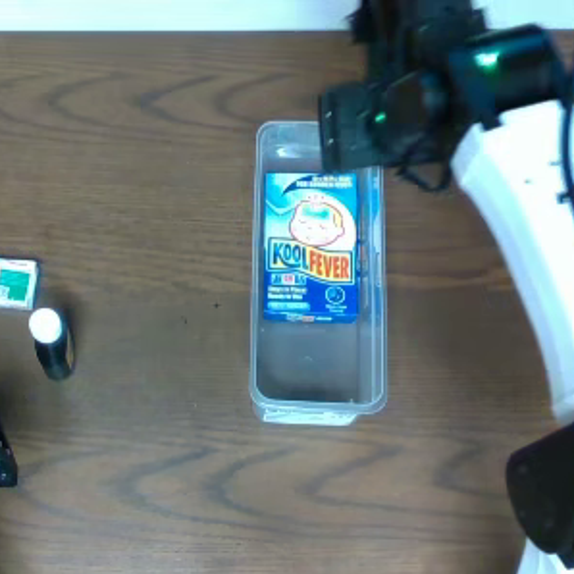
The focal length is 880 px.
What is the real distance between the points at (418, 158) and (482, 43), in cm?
17.7
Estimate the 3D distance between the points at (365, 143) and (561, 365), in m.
0.277
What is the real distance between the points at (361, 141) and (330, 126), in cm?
3.2
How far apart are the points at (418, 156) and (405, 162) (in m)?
0.012
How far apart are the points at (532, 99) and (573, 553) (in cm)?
26.7
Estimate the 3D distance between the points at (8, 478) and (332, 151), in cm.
38.0
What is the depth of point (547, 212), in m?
0.490
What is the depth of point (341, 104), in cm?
69.3
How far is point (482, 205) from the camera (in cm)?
53.6
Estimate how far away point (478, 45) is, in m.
0.527
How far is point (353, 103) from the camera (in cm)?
69.3
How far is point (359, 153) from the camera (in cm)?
69.8
